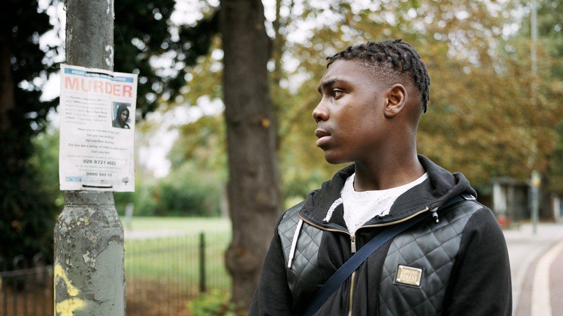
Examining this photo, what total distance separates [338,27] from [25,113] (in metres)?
5.25

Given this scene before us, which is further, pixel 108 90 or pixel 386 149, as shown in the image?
pixel 108 90

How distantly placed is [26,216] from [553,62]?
14.7 metres

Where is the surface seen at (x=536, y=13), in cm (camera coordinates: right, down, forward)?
(1068, -606, 2230)

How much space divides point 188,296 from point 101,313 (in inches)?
315

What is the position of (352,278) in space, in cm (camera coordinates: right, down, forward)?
(24, 40, 178)

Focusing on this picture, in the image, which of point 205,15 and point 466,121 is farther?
point 466,121

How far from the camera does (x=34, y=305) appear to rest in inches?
254

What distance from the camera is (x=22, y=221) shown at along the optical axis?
7.24 meters

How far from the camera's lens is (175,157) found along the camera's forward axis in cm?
5641

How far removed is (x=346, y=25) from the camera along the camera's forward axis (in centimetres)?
927

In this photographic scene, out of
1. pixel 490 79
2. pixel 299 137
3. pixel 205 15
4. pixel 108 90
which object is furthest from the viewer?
pixel 299 137

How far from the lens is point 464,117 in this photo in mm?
13039

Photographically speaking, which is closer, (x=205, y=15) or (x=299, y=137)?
(x=205, y=15)

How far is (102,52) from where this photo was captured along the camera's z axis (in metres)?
2.40

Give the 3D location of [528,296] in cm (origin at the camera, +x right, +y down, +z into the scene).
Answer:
(393, 222, 849)

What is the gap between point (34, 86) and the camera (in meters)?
7.57

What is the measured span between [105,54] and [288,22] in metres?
9.18

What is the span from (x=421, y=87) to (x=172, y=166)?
5704 cm

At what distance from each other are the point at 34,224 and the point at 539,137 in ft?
43.2

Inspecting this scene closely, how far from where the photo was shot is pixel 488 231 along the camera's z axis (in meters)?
1.66

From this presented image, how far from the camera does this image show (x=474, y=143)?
45.3 ft

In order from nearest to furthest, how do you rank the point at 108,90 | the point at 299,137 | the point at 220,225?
the point at 108,90 < the point at 299,137 < the point at 220,225
